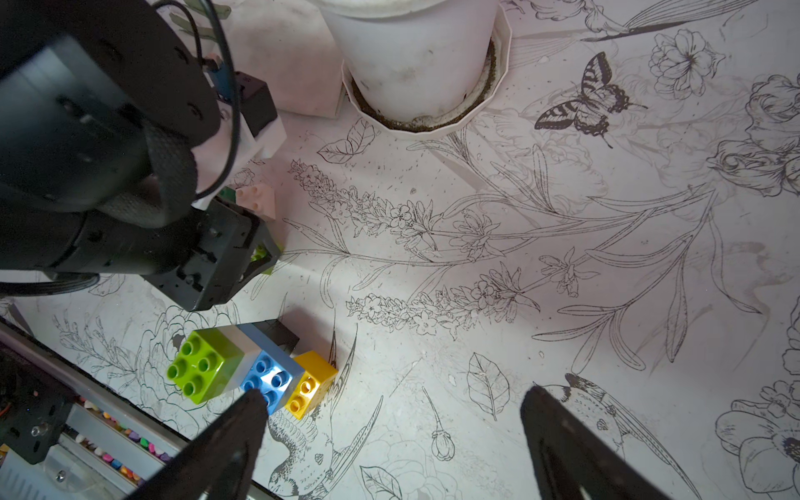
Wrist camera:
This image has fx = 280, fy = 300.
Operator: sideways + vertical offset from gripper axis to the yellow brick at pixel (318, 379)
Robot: left 2.4in; down 4.1in
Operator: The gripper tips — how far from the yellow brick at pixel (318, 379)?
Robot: 6.1in
